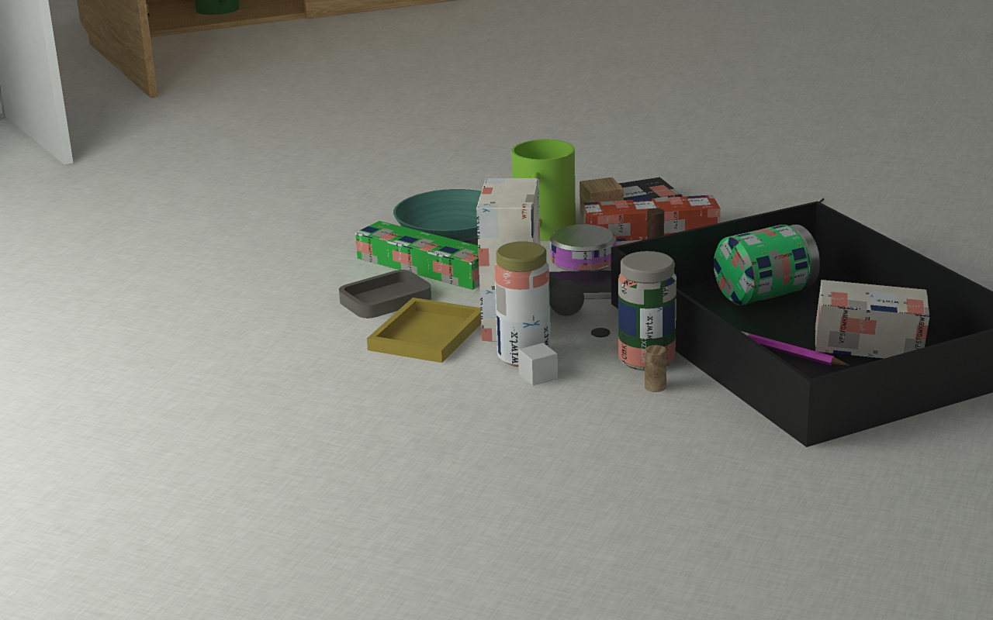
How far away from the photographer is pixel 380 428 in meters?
1.683

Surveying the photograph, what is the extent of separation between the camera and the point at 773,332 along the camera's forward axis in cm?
185.3

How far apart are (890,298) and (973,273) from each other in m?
0.275

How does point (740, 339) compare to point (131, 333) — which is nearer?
point (740, 339)

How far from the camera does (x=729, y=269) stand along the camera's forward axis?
6.263 feet

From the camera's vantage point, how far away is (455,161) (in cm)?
243.4

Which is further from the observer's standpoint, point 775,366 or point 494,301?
point 494,301

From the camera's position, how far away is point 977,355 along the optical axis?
1676 mm

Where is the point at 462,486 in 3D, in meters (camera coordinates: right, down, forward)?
(-0.033, 0.173, 1.570)

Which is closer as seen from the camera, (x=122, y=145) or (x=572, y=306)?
(x=572, y=306)

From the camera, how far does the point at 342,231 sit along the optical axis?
219.1 centimetres

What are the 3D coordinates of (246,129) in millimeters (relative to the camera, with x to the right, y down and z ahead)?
(-409, -296, 2613)

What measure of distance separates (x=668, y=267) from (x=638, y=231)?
389mm

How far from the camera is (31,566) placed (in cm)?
146.8

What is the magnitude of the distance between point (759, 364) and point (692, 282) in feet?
1.092

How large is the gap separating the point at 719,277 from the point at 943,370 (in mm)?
350

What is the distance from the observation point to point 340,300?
1.972 meters
